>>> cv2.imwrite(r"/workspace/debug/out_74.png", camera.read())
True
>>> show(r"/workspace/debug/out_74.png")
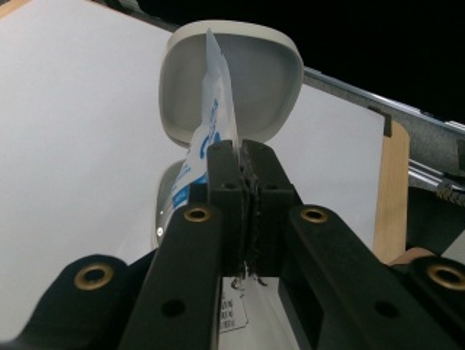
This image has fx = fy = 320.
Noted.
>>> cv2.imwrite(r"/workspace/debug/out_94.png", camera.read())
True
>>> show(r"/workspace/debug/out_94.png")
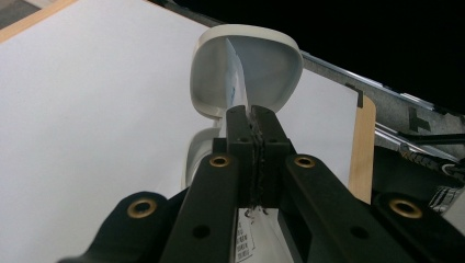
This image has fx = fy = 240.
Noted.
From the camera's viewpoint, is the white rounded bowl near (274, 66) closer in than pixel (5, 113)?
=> yes
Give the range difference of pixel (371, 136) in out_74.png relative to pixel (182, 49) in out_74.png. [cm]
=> 26.0 cm
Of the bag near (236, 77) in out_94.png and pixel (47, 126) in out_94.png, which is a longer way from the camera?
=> pixel (47, 126) in out_94.png
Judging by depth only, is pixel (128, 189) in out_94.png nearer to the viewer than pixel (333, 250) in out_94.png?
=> no
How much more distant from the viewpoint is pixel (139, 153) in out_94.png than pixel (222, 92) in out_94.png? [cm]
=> 9.7 cm
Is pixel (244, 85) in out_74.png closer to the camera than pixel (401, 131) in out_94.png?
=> yes
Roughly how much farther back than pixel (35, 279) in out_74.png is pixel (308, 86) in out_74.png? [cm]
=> 20.9 cm
